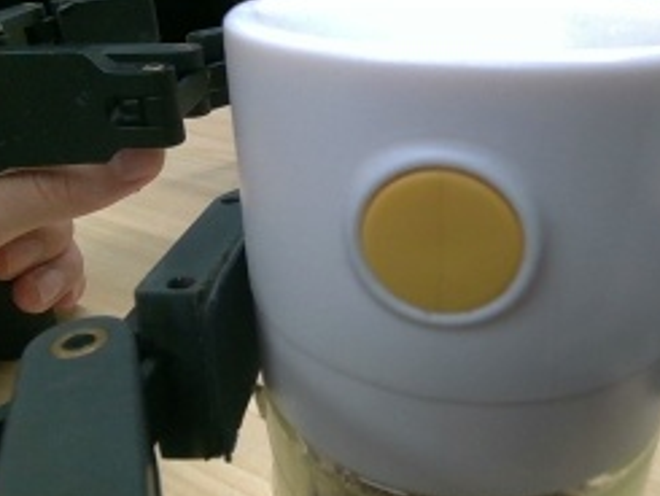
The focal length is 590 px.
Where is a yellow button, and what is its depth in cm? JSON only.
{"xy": [440, 230], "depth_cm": 5.6}
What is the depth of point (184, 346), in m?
0.069
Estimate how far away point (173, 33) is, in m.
1.556
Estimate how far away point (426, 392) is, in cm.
6.3
